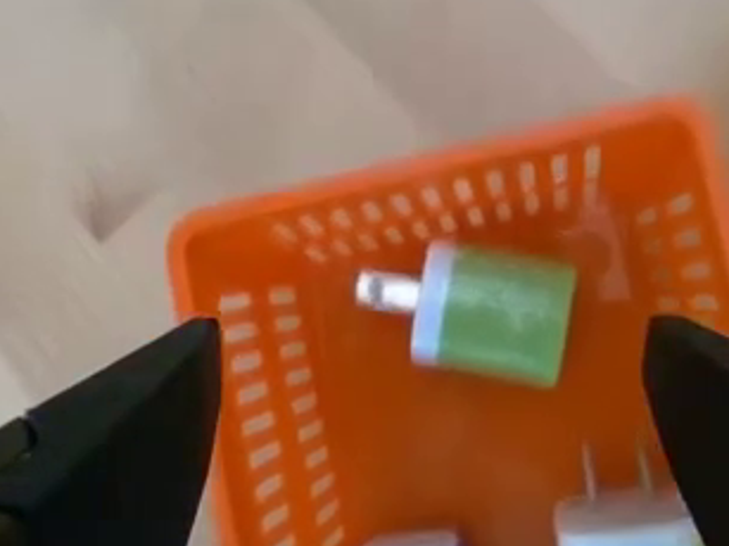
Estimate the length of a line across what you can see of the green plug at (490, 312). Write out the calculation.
Real span ≈ 5.2 cm
Endpoints: (357, 288), (567, 326)
Span in pixels = √((567 - 357)² + (326 - 288)²) = 213 px
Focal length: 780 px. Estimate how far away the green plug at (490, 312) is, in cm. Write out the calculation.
Distance = focal length · real span / span in pixels = 780 · 5.2 / 213 = 19.0 cm
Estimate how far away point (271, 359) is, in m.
0.191
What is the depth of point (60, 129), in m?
0.239
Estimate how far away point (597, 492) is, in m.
0.196
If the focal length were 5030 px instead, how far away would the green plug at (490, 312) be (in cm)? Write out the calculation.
Distance = focal length · real span / span in pixels = 5030 · 5.2 / 213 = 122.8 cm
